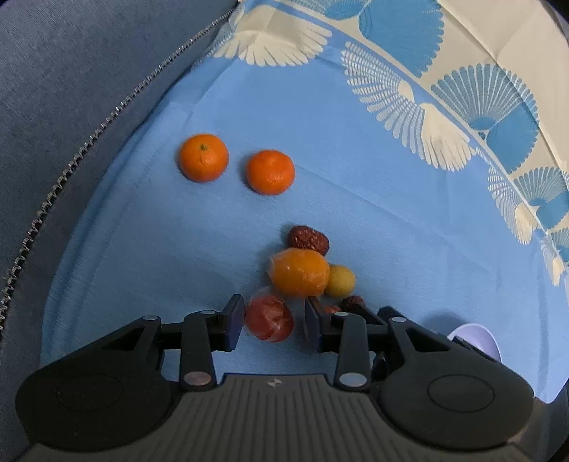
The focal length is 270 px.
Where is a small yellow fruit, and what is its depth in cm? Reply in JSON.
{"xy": [340, 286], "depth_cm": 19.2}
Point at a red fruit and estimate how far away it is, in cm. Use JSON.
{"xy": [269, 321], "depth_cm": 14.5}
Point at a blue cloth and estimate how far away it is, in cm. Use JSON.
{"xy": [169, 246], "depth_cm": 17.8}
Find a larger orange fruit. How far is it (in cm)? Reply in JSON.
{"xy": [204, 156], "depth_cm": 18.1}
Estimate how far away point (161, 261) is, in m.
0.17
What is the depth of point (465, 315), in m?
0.25
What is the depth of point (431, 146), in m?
0.32
